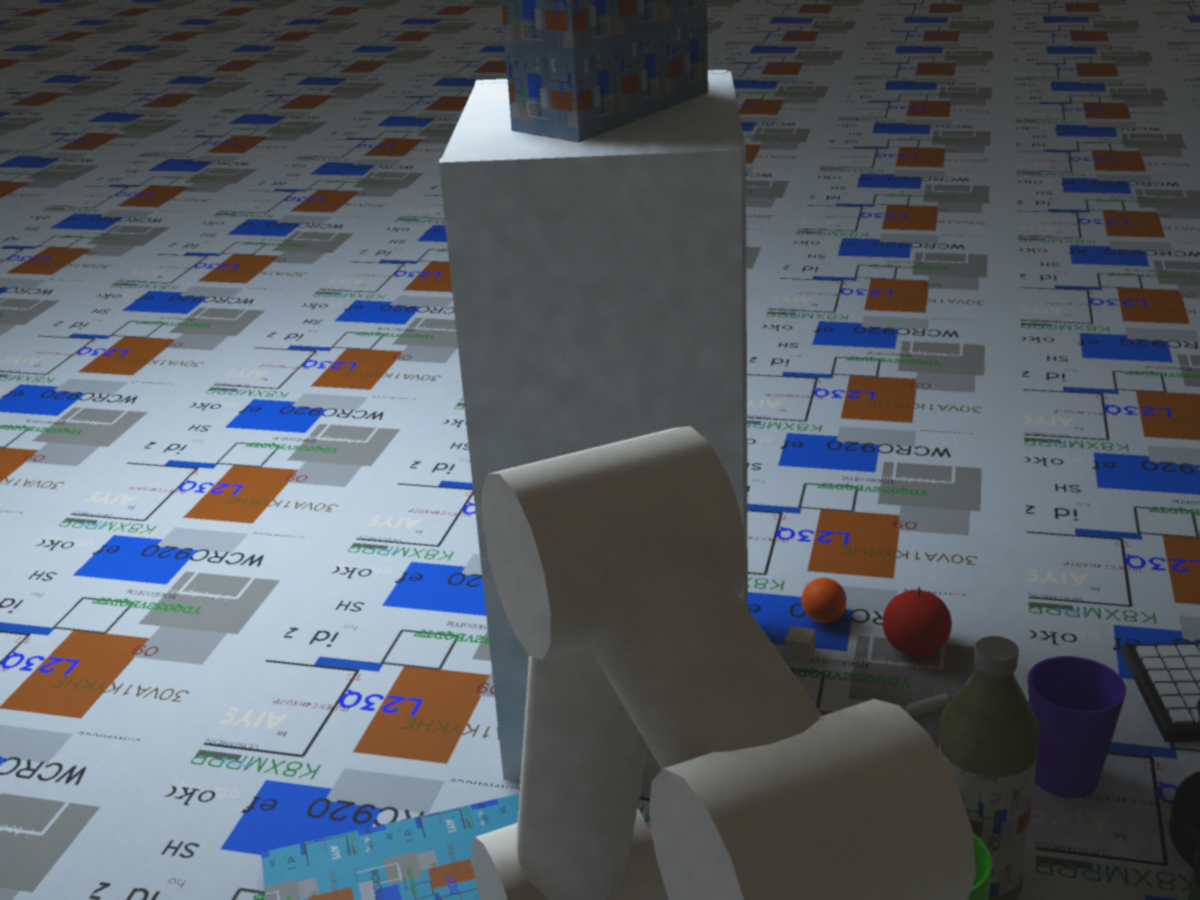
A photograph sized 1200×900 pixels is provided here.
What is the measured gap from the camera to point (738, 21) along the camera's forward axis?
4.057 m

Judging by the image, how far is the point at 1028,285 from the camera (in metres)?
2.208

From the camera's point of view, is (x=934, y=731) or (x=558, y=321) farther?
(x=934, y=731)

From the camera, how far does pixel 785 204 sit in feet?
8.564

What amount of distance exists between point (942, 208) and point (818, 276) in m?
0.396

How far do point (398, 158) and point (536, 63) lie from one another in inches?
80.25

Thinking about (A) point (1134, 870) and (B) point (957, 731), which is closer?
(B) point (957, 731)

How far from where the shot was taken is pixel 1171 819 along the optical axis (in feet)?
3.770

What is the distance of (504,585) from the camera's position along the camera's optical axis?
67.7 cm

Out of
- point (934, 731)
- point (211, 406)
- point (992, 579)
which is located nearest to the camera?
point (934, 731)

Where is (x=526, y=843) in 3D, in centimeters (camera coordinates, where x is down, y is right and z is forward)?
(22.3, -4.2, 82.2)

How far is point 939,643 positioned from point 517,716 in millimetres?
414

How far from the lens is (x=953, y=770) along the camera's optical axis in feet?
3.459

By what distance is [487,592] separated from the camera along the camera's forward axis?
1.169 meters

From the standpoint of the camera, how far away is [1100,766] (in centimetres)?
119.1

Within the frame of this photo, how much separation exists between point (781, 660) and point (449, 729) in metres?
0.771

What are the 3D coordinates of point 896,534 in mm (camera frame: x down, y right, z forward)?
(93, 325, 1586)
